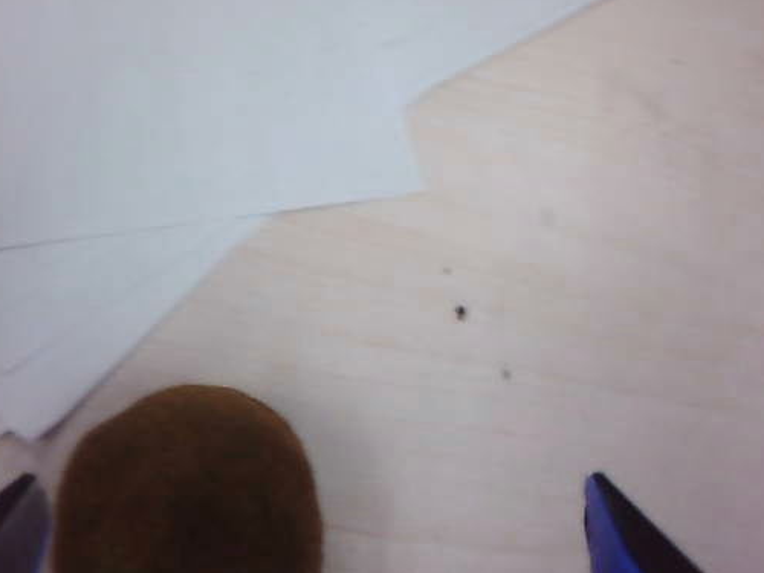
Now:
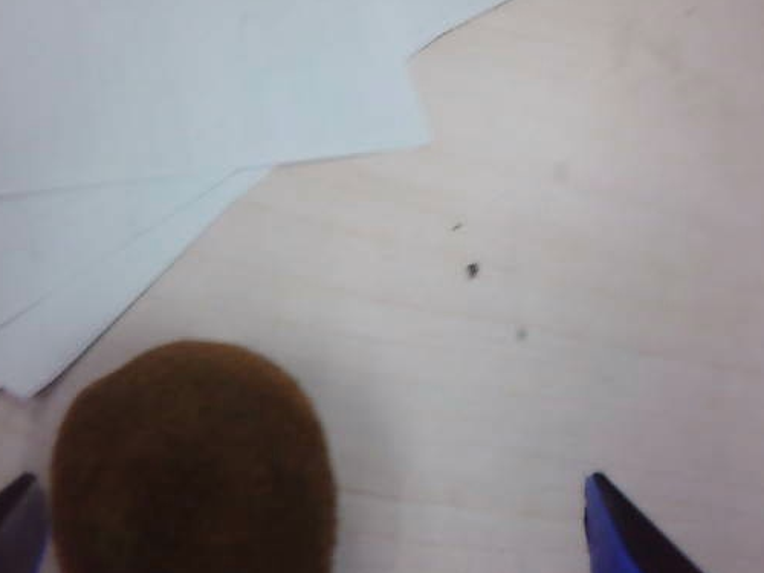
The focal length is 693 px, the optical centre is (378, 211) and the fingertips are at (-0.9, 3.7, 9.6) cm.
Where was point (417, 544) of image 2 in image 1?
out of view
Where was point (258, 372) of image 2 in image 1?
[252, 414]
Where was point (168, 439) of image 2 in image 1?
[166, 479]
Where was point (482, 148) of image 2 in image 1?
[472, 195]
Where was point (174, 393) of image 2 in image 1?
[172, 435]
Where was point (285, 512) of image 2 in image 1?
[273, 548]
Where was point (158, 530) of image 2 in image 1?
[155, 566]
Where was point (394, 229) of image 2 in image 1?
[386, 274]
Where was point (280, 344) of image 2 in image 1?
[274, 388]
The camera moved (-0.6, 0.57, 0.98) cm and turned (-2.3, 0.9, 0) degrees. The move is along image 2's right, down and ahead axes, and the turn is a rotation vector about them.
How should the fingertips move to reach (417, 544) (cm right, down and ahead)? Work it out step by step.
Same point in image 1: out of view, so can't triangulate
Estimated depth ≈ 17.9 cm
Right of the camera = (x - centre x) · depth / focal length = (417 - 378) · 17.9 / 693 = 1.0 cm
Down from the camera = (y - centre y) · depth / focal length = (544 - 211) · 17.9 / 693 = 8.6 cm
From the fingertips = (right, down, depth) - fingertips = (1.0, 8.6, 17.9) - (-0.9, 3.7, 9.6) = (1.9, 4.9, 8.3) cm
Would closing now pinch that exact spot? no
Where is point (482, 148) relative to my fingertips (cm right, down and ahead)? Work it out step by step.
Same point in image 1: (472, 195)
Lens distortion: small
With the camera's turn undone = (472, 195) rotated by (2.3, -0.9, 0) degrees = (461, 167)
Disparity in x = 461 - 482 = -21 px
Pixels from centre = 461 - 378 = 83 px
Depth = (focal length · move right - pixels from centre · move ahead) / disparity = (693 · (-0.6) - 83 · 0.98) / (-21) = (-415.8 - 81.34) / (-21) = -497.14 / (-21) = 23.7 cm
Right of the camera = (x - centre x) · depth / focal length = (482 - 378) · 23.7 / 693 = 3.6 cm
Down from the camera = (y - centre y) · depth / focal length = (148 - 211) · 23.7 / 693 = -2.2 cm
From the fingertips = (right, down, depth) - fingertips = (3.6, -2.2, 23.7) - (-0.9, 3.7, 9.6) = (4.5, -5.9, 14.1) cm
Would closing now pinch that exact spot? no
